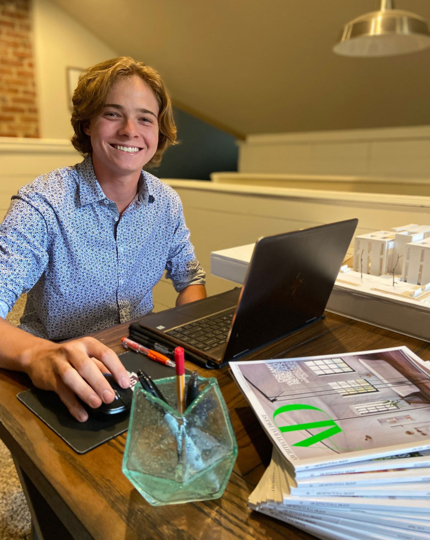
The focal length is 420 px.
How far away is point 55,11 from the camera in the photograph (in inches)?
171

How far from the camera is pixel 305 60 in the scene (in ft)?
10.8

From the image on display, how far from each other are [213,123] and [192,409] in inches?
198

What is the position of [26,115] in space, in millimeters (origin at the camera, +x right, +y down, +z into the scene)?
(-1995, -1642, 4410)

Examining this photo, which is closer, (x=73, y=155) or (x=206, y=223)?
(x=206, y=223)

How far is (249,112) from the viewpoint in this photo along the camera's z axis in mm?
4402

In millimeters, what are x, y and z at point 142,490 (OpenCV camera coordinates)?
(-77, 235, 444)

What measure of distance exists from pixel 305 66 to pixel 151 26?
1571mm

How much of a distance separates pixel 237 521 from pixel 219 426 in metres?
0.09

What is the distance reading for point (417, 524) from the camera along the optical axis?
1.32 feet

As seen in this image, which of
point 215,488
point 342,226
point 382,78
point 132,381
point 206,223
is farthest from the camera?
point 382,78

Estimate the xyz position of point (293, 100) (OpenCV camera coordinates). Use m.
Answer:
(0.73, -1.57, 3.87)

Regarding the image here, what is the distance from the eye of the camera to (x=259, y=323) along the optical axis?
0.75 metres

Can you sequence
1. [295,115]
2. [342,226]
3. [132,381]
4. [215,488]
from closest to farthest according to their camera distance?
[215,488] < [132,381] < [342,226] < [295,115]

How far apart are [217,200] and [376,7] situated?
114 centimetres

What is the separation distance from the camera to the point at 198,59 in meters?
4.03

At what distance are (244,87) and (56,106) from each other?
2.09 metres

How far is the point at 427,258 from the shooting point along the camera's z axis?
0.97m

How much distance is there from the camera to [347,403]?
562 millimetres

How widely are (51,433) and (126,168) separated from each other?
29.2 inches

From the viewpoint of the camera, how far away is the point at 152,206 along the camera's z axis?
1263 mm

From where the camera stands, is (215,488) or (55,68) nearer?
(215,488)

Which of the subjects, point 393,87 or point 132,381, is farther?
point 393,87
